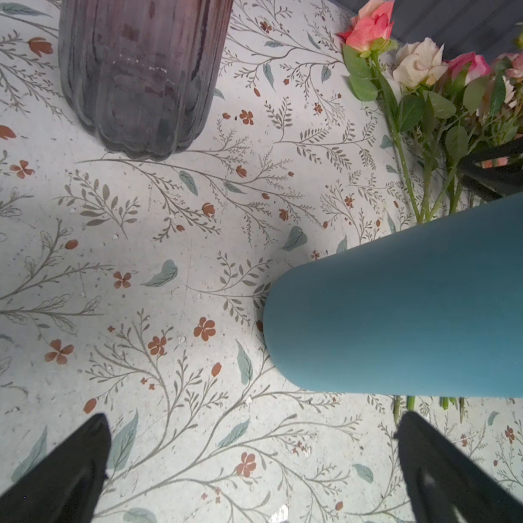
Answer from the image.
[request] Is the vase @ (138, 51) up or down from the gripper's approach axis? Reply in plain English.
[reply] Move the gripper up.
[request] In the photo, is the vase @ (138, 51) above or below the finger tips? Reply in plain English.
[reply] In the photo, the vase @ (138, 51) is above the finger tips.
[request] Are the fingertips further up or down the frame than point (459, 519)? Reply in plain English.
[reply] In the frame, the fingertips appear further up.
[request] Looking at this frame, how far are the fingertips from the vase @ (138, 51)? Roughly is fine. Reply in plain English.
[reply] approx 175 mm
